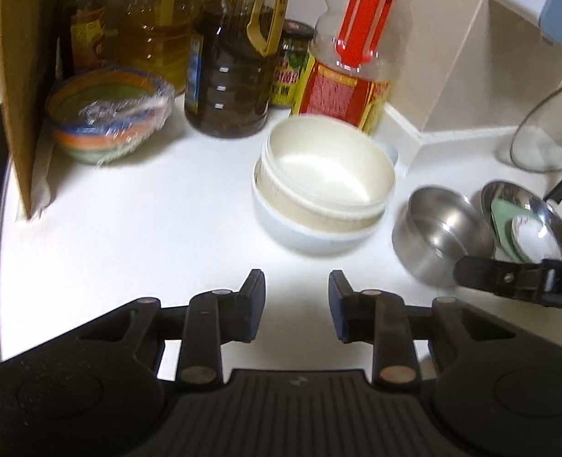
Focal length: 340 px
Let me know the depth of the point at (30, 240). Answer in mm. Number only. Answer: 262
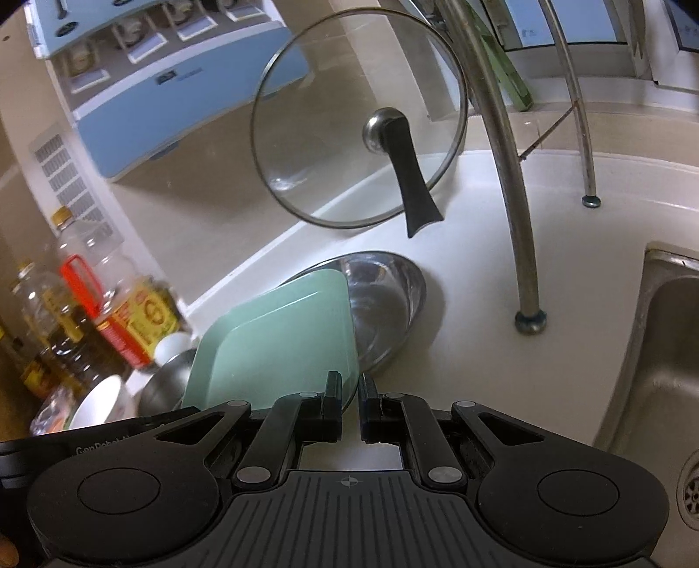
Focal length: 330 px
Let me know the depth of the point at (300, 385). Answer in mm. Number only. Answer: 170
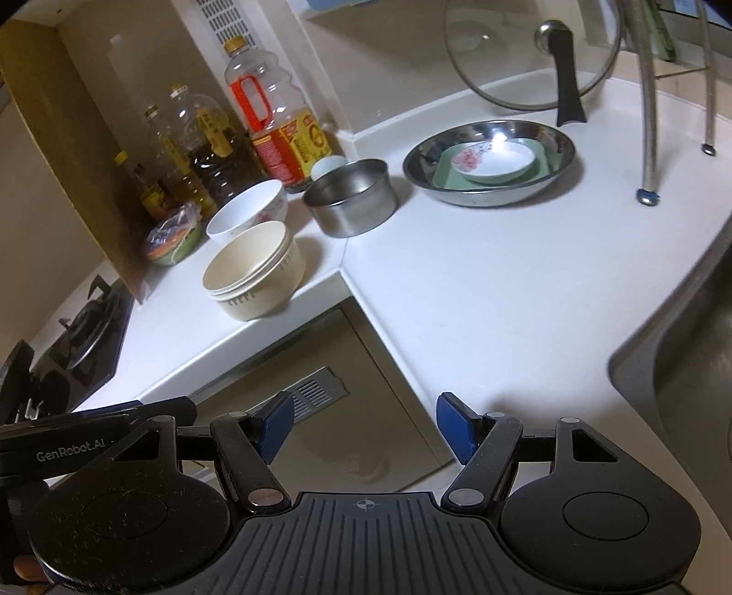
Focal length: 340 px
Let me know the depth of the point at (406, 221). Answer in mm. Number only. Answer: 368
